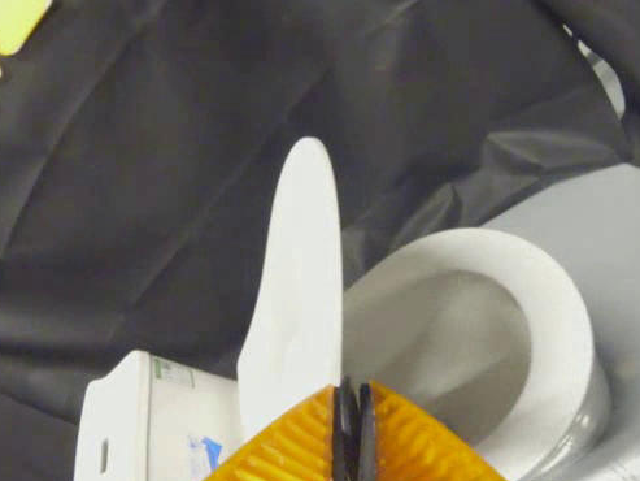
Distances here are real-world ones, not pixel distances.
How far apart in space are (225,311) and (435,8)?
103.9 centimetres

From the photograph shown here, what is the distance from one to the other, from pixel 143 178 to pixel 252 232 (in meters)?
0.32

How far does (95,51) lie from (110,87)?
0.10 meters

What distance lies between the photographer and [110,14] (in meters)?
0.63

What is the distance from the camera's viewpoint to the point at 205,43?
29.23 inches

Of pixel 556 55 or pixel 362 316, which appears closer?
pixel 362 316

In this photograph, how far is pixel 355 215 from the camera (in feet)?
3.71

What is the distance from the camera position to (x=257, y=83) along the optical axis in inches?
32.84

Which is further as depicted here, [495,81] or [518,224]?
[518,224]

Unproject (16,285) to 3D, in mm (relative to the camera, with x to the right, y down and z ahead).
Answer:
(-796, 143, 868)

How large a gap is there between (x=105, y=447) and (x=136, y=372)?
0.14 metres

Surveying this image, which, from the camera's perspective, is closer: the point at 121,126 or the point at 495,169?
the point at 121,126

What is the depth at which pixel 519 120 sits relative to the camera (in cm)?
90.7

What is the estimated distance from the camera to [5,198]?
74.8cm

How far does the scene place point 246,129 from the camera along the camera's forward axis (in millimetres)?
888

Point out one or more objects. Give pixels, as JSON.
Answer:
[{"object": "open bowl", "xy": [538, 320]}, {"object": "toilet lid", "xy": [296, 282]}]

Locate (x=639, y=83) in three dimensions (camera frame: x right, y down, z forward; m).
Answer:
(0.610, -0.343, 0.573)

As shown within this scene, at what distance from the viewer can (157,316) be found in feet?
3.59
